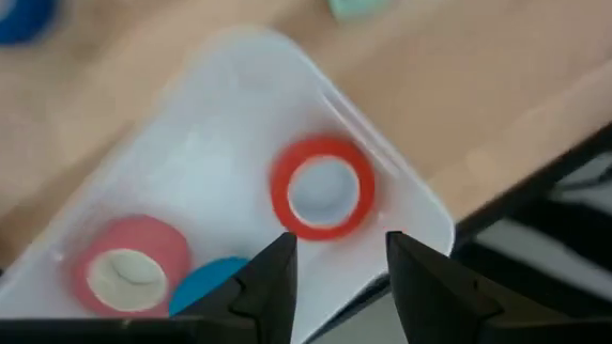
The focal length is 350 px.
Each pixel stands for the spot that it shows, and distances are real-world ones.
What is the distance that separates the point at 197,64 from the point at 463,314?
0.188 metres

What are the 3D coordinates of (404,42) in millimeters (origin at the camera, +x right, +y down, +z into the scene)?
(59, -77, 208)

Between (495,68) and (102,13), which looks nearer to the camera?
(102,13)

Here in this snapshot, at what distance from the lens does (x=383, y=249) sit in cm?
24.9

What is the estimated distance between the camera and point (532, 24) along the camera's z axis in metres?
0.211

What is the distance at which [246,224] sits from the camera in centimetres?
23.3

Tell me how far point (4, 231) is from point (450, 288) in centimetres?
26.9

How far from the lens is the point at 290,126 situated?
21.6cm

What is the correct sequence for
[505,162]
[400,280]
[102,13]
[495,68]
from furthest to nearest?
1. [505,162]
2. [495,68]
3. [102,13]
4. [400,280]

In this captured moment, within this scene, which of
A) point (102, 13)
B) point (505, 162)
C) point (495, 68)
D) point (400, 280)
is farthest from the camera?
point (505, 162)

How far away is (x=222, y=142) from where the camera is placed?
0.215 m

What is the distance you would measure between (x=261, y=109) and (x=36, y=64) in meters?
0.125

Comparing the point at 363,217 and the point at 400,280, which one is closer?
the point at 400,280

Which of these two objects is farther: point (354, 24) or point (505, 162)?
point (505, 162)

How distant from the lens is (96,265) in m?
0.192

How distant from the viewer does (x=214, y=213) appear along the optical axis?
22.8cm

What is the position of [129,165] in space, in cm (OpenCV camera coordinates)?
(-10.9, -0.4, 21.5)

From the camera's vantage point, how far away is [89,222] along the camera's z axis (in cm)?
22.4

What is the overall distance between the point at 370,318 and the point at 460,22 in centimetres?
21.9

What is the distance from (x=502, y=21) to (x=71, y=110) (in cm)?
26.1

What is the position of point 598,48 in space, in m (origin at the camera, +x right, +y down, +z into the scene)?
(0.187, -0.079, 0.220)

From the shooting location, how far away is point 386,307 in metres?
0.268

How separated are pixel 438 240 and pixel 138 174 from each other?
0.205 m
